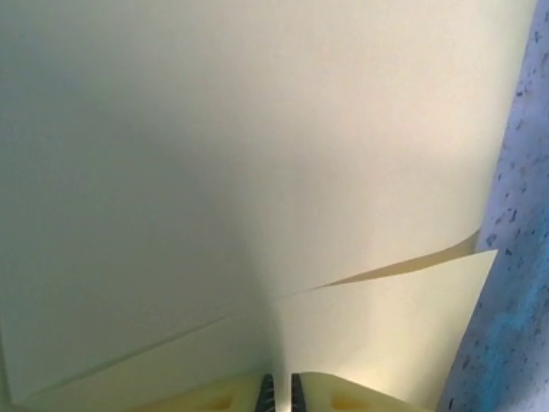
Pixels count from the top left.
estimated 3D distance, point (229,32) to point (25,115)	2.6 centimeters
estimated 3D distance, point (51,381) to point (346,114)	5.5 centimeters
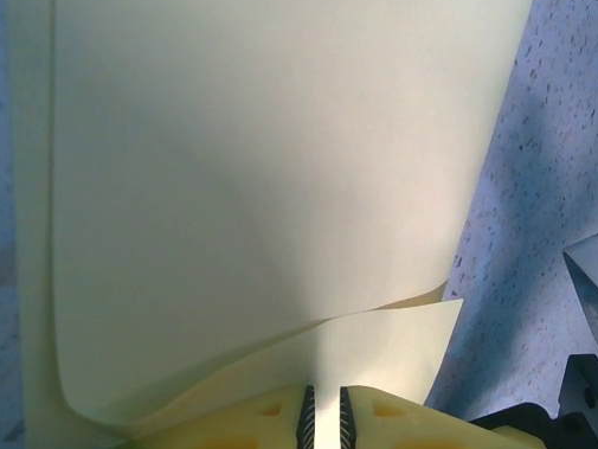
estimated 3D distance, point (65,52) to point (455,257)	10.7 centimeters
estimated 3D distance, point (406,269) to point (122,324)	6.8 centimeters
